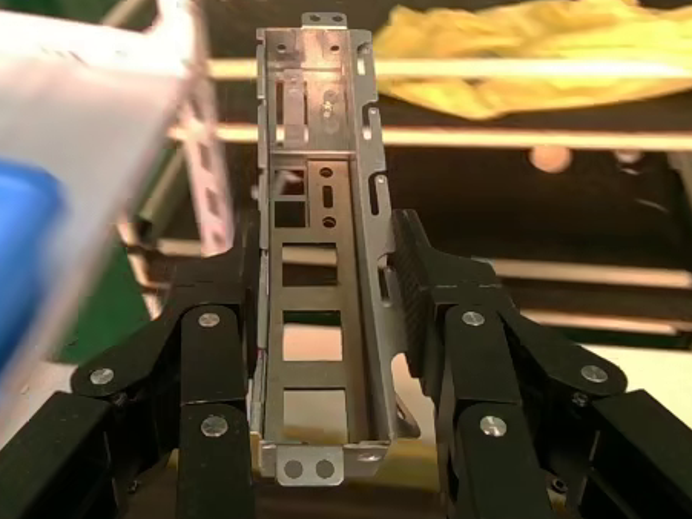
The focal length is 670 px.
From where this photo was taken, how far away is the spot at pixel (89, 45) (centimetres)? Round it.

Roughly 49 cm

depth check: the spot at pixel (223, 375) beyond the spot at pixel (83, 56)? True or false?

False

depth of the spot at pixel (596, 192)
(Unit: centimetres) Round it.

Roughly 135 cm

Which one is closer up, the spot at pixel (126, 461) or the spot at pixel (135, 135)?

The spot at pixel (126, 461)

